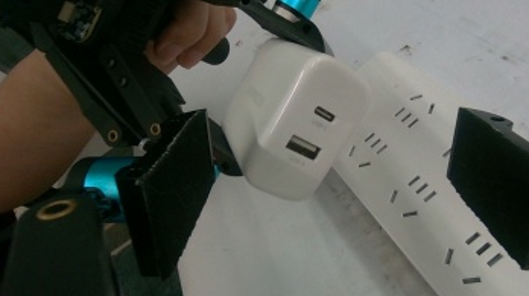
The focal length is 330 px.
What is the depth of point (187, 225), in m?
0.092
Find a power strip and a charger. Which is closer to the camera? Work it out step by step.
Power strip: at (423, 193), depth ≈ 17.7 cm
Charger: at (295, 128), depth ≈ 11.4 cm
Compare the depths: 11.4 < 17.7
Closer to the camera: charger
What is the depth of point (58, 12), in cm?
14.0
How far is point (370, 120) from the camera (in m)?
0.217
